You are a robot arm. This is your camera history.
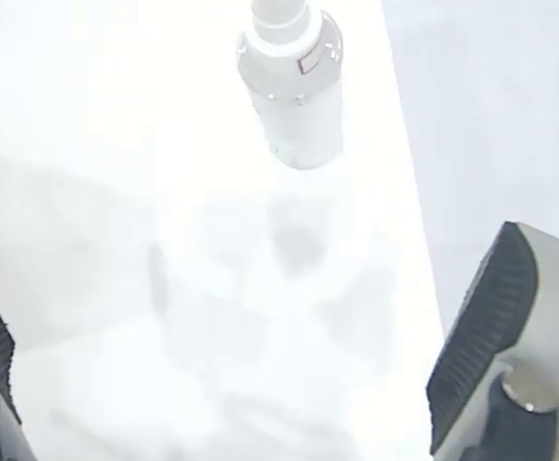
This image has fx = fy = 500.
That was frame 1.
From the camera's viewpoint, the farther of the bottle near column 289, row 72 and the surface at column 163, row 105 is the surface at column 163, row 105.
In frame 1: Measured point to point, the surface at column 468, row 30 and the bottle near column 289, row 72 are 81.7 cm apart.
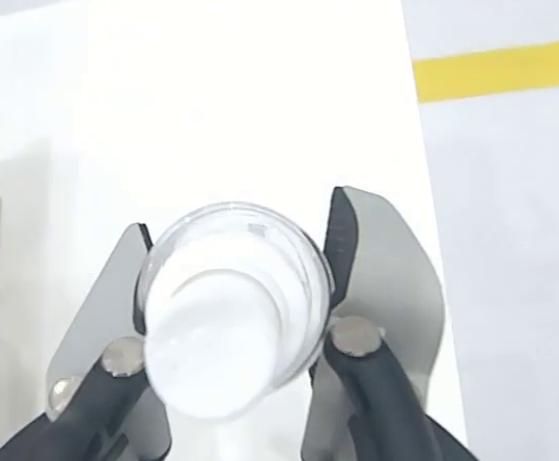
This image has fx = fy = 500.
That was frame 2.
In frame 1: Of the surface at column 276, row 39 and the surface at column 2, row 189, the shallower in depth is the surface at column 276, row 39.
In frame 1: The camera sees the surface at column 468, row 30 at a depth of 86.3 cm.
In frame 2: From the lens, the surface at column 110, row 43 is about 37.6 cm away.
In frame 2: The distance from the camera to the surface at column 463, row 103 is 95.1 cm.
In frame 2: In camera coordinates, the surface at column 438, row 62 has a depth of 98.1 cm.
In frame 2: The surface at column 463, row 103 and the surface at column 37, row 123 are 80.3 cm apart.
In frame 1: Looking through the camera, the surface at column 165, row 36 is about 28.7 cm away.
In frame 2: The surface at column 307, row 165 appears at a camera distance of 33.0 cm.
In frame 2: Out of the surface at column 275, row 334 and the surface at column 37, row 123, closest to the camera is the surface at column 275, row 334.
